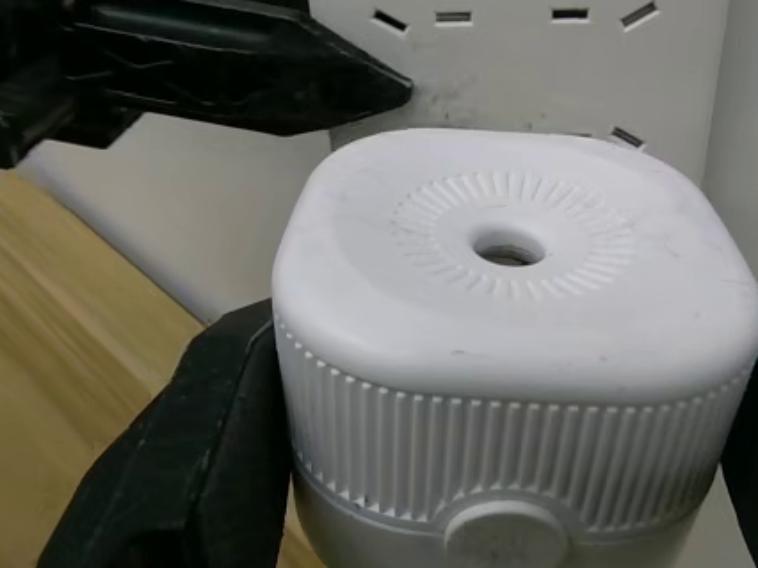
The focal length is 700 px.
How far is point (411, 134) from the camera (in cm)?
10.8
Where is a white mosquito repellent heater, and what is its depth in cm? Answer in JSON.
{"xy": [520, 316], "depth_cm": 7.1}
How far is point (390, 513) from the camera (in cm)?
7.4
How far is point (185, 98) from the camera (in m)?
0.149
